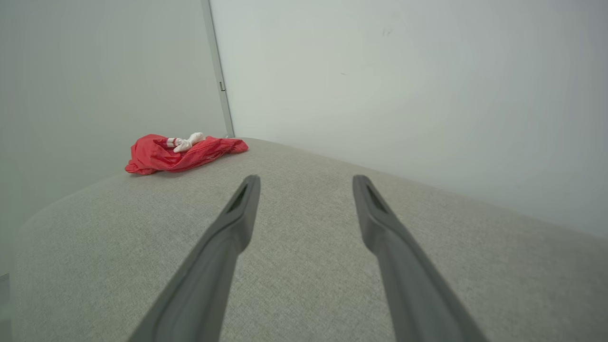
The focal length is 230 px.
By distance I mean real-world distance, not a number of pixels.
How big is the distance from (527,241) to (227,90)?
3.256 ft

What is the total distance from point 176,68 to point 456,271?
0.938m

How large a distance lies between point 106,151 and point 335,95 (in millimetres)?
722

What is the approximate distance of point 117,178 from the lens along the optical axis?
0.461 m

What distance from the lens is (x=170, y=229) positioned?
304 mm

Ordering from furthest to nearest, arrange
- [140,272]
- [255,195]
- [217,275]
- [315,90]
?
[315,90]
[140,272]
[255,195]
[217,275]

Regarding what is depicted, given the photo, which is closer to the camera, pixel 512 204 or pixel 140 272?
pixel 140 272

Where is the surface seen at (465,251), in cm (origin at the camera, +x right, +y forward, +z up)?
(18.1, 25.1, -9.3)

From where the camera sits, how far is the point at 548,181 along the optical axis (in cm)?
41.3

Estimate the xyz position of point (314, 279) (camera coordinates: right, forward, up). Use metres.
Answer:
(0.012, 0.227, -0.109)

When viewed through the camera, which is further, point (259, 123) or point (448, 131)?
point (259, 123)

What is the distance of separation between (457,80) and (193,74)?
0.828m

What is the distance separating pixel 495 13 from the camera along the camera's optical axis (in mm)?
381

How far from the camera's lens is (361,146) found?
0.644 m

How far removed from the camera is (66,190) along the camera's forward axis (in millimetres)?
647

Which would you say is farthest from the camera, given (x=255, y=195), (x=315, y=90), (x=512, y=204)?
(x=315, y=90)

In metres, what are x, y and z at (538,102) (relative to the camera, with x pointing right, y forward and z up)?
(0.415, 0.385, 0.117)

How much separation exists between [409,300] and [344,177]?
0.361 meters

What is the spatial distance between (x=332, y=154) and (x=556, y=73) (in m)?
0.503

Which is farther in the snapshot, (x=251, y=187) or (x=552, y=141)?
(x=552, y=141)

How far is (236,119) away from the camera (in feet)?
3.245

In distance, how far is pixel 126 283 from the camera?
0.239 metres

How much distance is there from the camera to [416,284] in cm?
6.0
